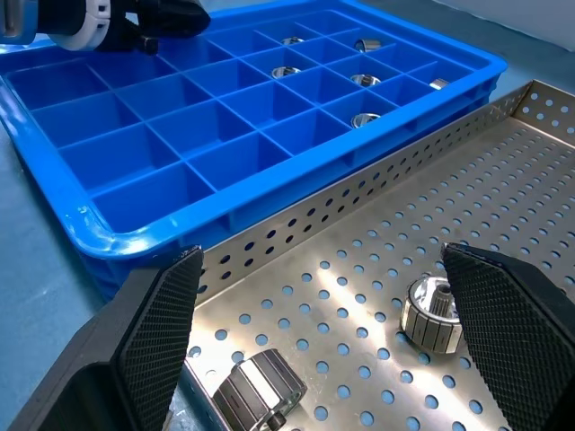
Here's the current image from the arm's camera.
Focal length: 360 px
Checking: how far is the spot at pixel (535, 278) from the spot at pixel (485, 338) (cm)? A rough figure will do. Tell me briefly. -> About 2 centimetres, straight-line.
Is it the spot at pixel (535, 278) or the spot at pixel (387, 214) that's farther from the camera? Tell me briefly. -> It would be the spot at pixel (387, 214).
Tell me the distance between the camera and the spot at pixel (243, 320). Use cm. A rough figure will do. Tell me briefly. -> I'd say 19 centimetres.
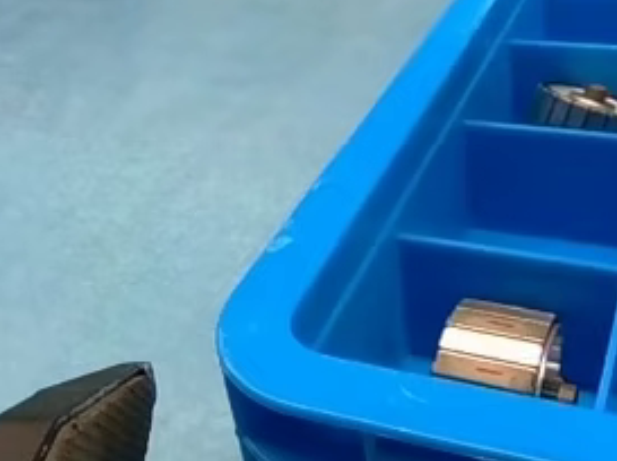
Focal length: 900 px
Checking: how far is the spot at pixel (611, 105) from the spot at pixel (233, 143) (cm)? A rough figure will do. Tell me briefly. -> About 14 centimetres, straight-line.
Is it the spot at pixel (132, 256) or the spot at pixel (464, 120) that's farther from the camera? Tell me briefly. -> It would be the spot at pixel (132, 256).
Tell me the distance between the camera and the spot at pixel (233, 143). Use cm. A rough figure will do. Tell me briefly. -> I'd say 33 centimetres.
